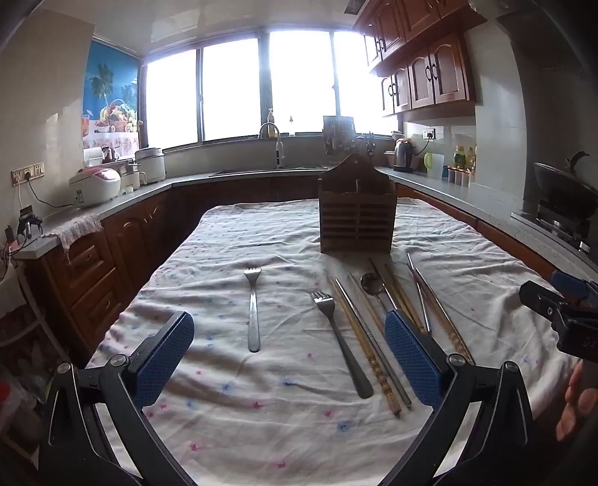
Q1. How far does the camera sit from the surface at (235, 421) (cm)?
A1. Maybe 14.7 centimeters.

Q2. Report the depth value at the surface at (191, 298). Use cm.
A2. The depth is 31.3 centimeters.

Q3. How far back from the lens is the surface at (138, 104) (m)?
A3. Looks like 1.704 meters.

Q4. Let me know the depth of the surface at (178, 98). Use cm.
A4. Close to 180.2 centimeters.

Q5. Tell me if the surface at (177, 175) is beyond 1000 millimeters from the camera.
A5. Yes

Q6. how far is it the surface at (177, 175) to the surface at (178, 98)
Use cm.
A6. They're about 84.9 centimeters apart.

